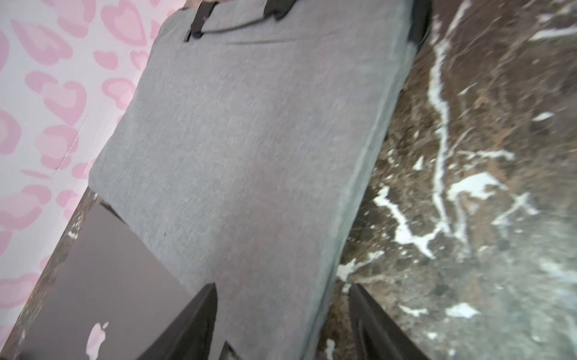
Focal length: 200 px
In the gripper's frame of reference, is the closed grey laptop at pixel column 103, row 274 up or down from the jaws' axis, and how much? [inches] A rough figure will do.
Down: 5 in

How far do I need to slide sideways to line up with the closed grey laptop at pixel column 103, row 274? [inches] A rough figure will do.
Left: 9 in

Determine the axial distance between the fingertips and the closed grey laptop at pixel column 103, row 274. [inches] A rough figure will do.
4 in

